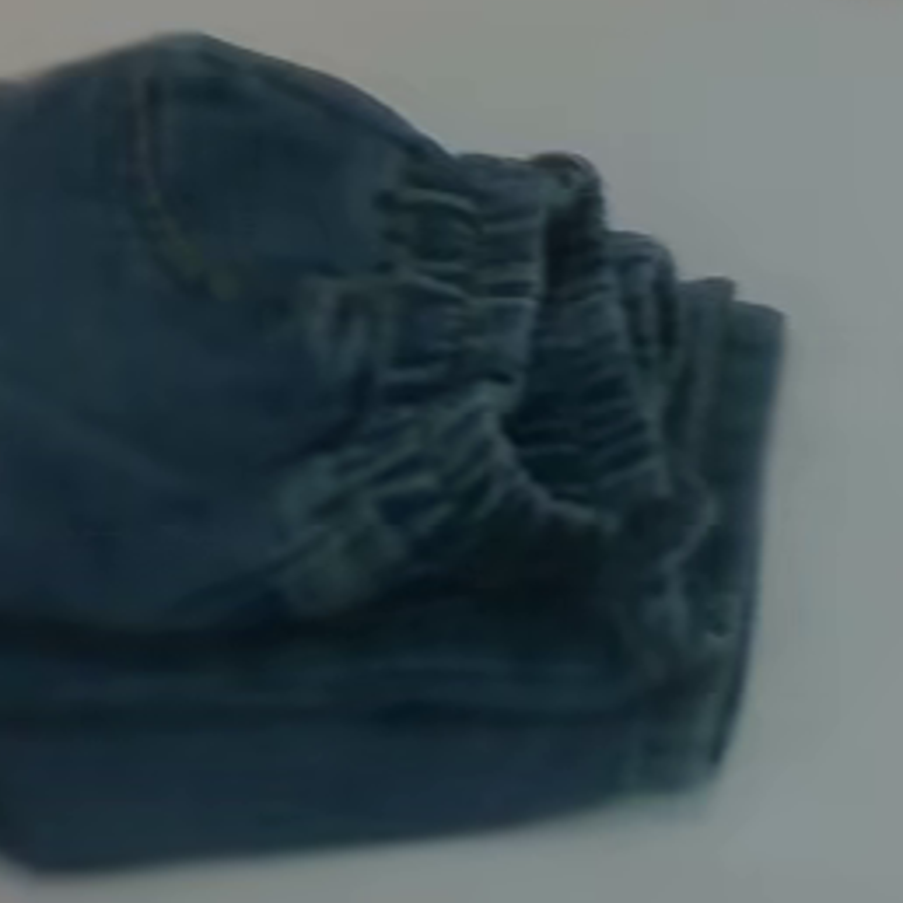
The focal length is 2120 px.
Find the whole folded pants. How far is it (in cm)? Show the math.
Pixel: (187, 519)
Edge pixels: (153, 863), (399, 115)
Span in pixels = √((399 − 153)² + (863 − 115)²) = 787 px
Physical span ≈ 20.9 cm
Distance = focal length × physical span / span in pixels = 2120 × 20.9 / 787 = 56.3 cm
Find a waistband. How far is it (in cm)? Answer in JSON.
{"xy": [498, 344], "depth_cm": 54.2}
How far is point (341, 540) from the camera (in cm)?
51.3
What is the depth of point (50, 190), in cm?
57.6
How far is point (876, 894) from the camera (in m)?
0.53
